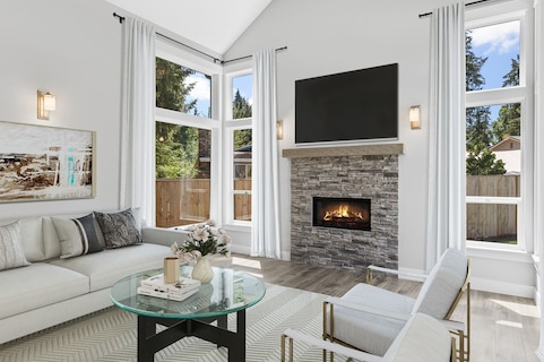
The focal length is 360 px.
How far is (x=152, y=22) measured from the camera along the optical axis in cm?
488

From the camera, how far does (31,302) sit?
2.61 metres

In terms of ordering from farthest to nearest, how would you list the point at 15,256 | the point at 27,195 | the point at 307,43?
the point at 307,43
the point at 27,195
the point at 15,256

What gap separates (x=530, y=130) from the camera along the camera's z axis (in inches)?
158

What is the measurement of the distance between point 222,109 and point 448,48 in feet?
11.8

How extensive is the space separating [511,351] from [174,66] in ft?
17.4

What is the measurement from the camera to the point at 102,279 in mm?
3162

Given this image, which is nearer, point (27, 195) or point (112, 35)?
point (27, 195)

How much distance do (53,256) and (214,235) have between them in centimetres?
198

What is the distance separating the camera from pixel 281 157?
18.4 ft

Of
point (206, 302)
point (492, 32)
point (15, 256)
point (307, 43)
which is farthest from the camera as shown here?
point (307, 43)

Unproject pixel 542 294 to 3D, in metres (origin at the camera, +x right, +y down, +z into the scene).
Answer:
(1.86, 0.79, 2.56)

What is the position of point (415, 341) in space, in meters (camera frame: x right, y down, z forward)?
(0.45, 0.50, 1.15)

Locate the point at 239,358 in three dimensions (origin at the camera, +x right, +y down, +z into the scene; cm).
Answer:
(-21, 112, 225)

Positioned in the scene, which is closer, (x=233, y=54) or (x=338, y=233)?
(x=338, y=233)

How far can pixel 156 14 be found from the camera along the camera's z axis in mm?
4828

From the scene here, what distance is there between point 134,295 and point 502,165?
4.14 metres

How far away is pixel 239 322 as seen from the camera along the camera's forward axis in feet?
7.61

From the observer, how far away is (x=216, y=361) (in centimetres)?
254

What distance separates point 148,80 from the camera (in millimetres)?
4789

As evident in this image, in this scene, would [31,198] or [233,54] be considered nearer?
[31,198]

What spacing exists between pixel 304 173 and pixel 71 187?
3.13 meters

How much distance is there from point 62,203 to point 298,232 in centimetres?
320
